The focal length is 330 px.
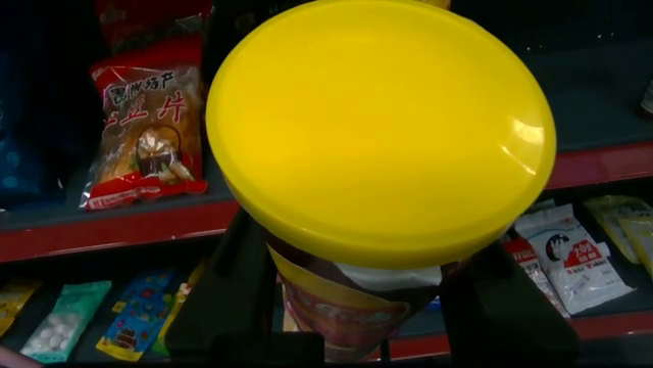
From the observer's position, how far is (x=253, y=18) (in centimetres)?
55.4

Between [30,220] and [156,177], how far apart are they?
0.238 metres

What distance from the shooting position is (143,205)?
458mm

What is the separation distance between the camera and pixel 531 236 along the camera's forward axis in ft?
2.444

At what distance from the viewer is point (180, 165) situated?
448mm

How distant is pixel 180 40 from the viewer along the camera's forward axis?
539 millimetres

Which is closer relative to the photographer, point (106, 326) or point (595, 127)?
point (595, 127)

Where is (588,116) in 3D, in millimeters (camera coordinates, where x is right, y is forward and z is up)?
(360, 450, 101)

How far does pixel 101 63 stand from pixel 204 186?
0.291 meters

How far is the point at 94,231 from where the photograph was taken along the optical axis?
1.538 ft

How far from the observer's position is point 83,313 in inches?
35.12

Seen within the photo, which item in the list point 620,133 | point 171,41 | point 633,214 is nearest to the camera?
point 620,133

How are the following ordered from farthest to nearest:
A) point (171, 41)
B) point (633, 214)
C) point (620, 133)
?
point (633, 214) → point (171, 41) → point (620, 133)

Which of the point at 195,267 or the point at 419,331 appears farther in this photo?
the point at 195,267

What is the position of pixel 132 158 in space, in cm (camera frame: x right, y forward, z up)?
(-27.4, 46.4, 4.3)

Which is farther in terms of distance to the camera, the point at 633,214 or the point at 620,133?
the point at 633,214

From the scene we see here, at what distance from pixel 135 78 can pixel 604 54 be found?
0.796 m

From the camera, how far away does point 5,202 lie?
528mm

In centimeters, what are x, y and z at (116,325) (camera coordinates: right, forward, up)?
(-53.6, 84.0, -34.8)

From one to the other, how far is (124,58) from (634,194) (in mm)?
1158

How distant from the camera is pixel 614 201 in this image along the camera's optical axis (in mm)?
818

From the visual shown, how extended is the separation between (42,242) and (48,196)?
0.100m

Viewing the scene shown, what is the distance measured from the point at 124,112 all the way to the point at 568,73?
2.352 feet
